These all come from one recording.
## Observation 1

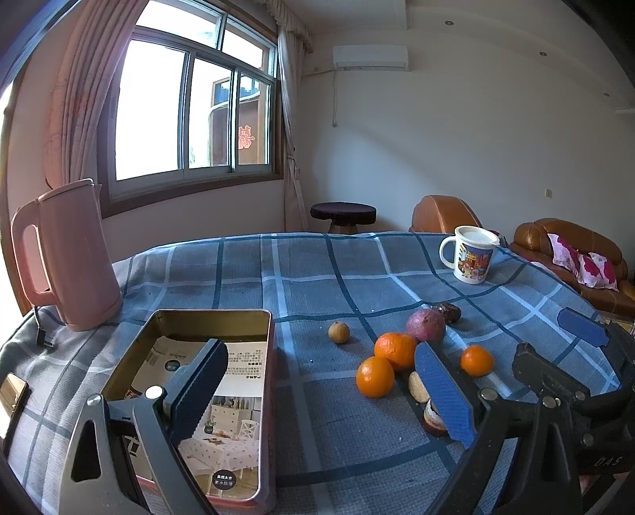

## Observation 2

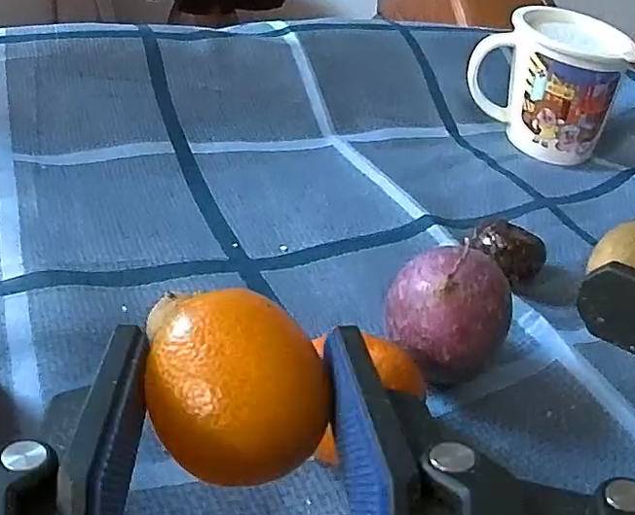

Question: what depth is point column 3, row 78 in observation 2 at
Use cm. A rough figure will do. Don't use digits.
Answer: thirty-two centimetres

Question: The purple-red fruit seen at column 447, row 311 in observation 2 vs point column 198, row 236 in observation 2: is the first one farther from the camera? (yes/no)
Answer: no

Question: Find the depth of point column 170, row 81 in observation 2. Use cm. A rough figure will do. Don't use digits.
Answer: thirty-seven centimetres

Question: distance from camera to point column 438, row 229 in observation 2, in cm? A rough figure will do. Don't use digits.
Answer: thirty-one centimetres

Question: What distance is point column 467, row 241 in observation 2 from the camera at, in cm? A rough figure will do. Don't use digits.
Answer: thirty centimetres

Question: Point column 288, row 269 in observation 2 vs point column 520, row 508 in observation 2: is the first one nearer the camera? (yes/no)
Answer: no

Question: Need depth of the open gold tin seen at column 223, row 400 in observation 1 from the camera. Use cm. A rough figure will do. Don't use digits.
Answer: nineteen centimetres

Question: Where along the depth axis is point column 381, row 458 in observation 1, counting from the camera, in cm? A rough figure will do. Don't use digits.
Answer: fourteen centimetres

